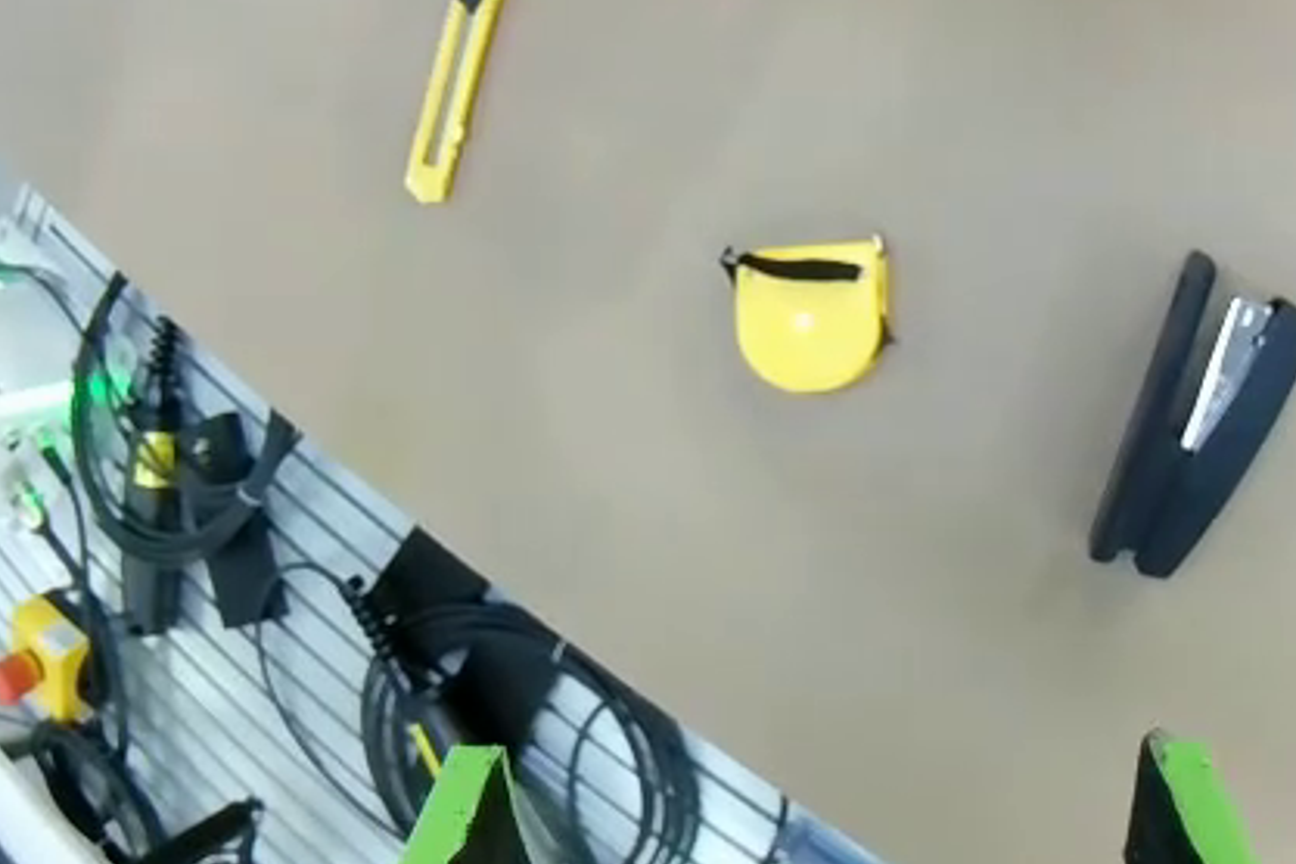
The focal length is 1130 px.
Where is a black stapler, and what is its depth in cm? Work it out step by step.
Position in the image: (1198, 427)
Edges: (1141, 571), (1250, 300)
Size in the image = √((1250 - 1141)² + (571 - 300)²) = 292 px
Actual size ≈ 10.8 cm
Distance = focal length · actual size / size in the image = 1130 · 10.8 / 292 = 41.8 cm
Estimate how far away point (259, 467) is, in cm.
68.8
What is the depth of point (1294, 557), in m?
0.415
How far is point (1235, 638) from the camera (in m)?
0.424
